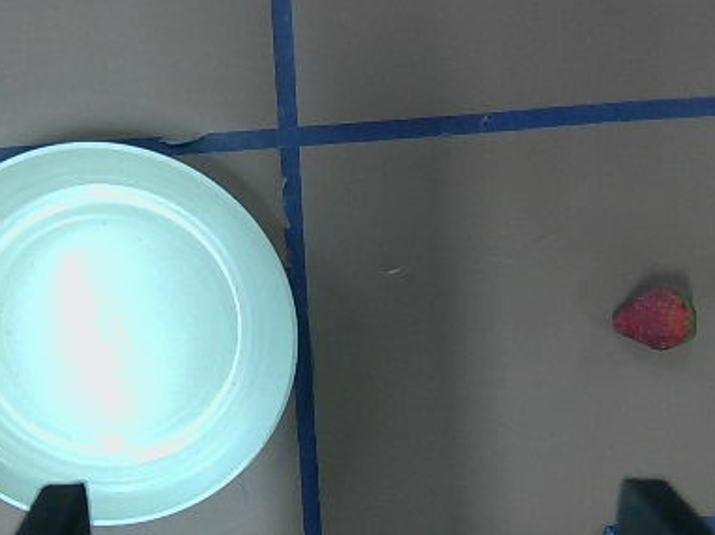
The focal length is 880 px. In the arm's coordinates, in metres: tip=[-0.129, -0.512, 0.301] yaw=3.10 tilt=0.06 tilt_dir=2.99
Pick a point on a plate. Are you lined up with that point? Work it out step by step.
Plate: pixel (96, 333)
Spot straight below the gripper: (287, 245)
Offset right in the picture ~ -0.099 m
Offset up in the picture ~ -0.043 m
Picture right, in the arm's axes = (cos(yaw), sin(yaw)) = (cos(3.10), sin(3.10)) = (-0.999, 0.042)
Picture up, in the arm's axes = (-sin(yaw), cos(yaw)) = (-0.042, -0.999)
Move = offset right * picture right + offset up * picture up = -0.099 * (-0.999, 0.042) + (-0.043) * (-0.042, -0.999) = (0.101, 0.039) m
Goal = tip + move = (-0.129, -0.512) + (0.101, 0.039) = (-0.028, -0.473) m
Length of the move = sqrt(0.101**2 + 0.039**2) = 0.108 m
Lined up (within 0.02 m)? 0.108 >= 0.02, so no
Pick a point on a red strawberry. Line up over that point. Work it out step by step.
Red strawberry: pixel (657, 318)
Spot straight below the gripper: (287, 245)
Offset right in the picture ~ 0.188 m
Offset up in the picture ~ -0.038 m
Picture right, in the arm's axes = (cos(yaw), sin(yaw)) = (cos(3.10), sin(3.10)) = (-0.999, 0.042)
Picture up, in the arm's axes = (-sin(yaw), cos(yaw)) = (-0.042, -0.999)
Move = offset right * picture right + offset up * picture up = 0.188 * (-0.999, 0.042) + (-0.038) * (-0.042, -0.999) = (-0.186, 0.046) m
Goal = tip + move = (-0.129, -0.512) + (-0.186, 0.046) = (-0.315, -0.466) m
Length of the move = sqrt((-0.186)**2 + 0.046**2) = 0.192 m
Lined up before the move (within 0.02 m)? 0.192 >= 0.02, so no
